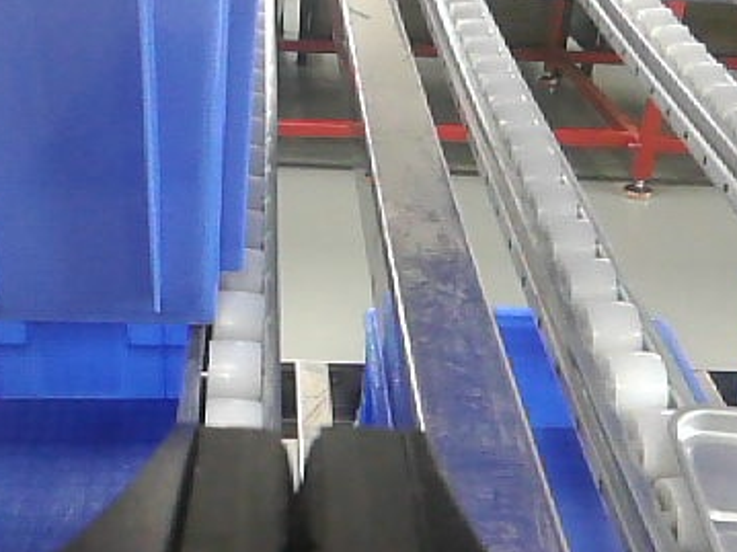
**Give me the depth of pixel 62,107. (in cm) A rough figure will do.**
~34cm

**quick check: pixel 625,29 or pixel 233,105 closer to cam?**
pixel 233,105

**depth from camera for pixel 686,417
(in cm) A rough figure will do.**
~39cm

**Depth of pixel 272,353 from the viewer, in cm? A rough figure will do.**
~43cm

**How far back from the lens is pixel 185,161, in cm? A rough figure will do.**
~36cm

